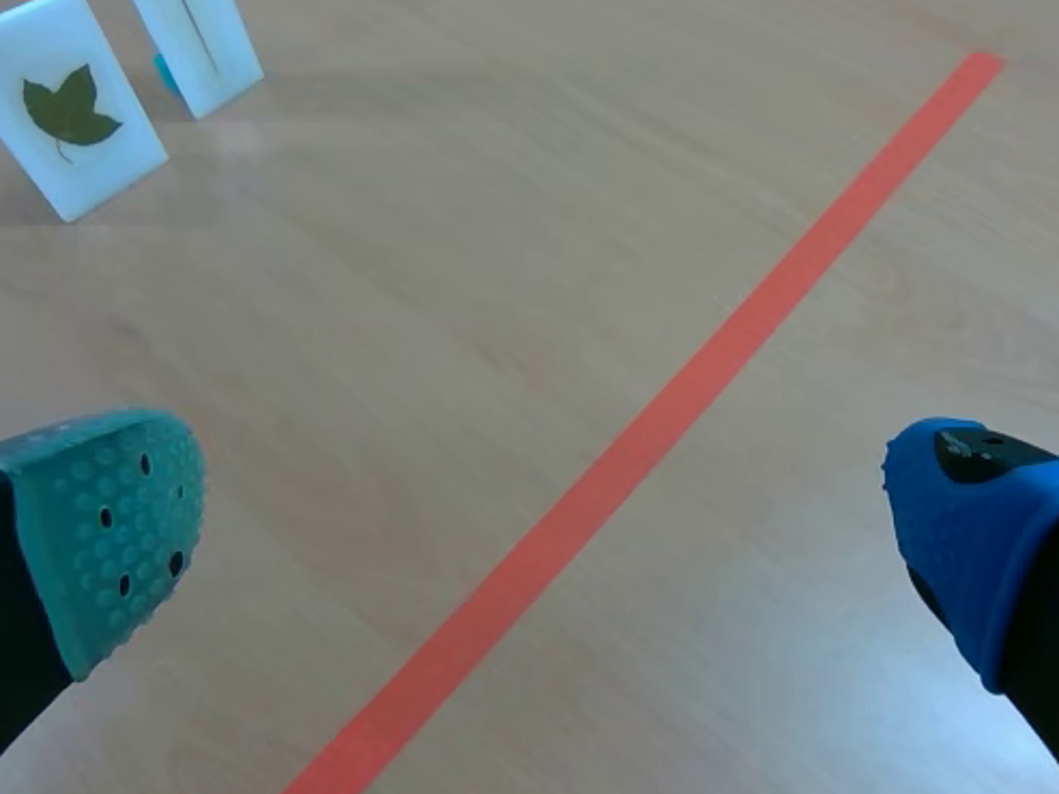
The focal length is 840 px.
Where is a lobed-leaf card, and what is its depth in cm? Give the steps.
Location: (67, 108)
Edges: (2, 13), (103, 200)
Apparent size = sqrt((103 - 2)^2 + (200 - 13)^2) = 213 px
Physical size ≈ 9.3 cm
Depth = focal length * physical size / apparent size = 840 * 9.3 / 213 = 36.7 cm
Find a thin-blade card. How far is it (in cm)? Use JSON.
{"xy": [181, 5], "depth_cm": 40.0}
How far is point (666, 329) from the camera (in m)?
0.38
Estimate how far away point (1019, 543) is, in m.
0.09
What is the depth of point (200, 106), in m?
0.44
